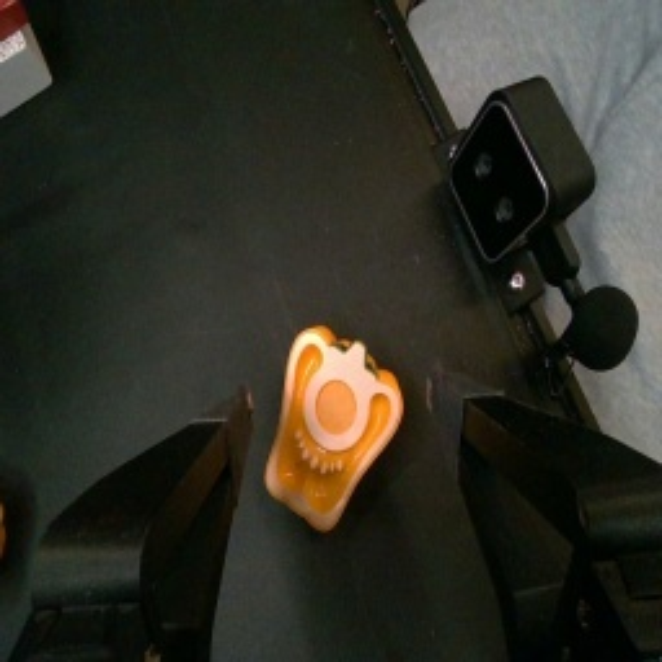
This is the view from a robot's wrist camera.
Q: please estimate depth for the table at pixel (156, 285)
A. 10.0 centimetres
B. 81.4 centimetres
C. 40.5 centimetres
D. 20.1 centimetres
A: D
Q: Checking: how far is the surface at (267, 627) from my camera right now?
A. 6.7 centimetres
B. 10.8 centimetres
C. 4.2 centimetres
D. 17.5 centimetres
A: D
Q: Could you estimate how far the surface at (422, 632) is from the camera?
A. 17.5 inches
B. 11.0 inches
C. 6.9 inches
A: C
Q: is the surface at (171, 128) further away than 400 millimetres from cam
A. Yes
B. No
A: B
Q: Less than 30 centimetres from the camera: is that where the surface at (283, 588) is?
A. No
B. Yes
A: B
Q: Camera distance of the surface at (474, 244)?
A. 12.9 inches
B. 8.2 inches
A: B
